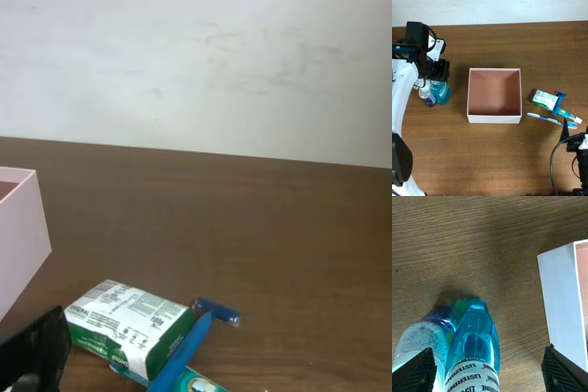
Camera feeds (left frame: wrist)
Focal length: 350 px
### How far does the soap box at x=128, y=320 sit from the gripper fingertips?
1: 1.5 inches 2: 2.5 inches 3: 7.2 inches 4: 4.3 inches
3: 7.2 inches

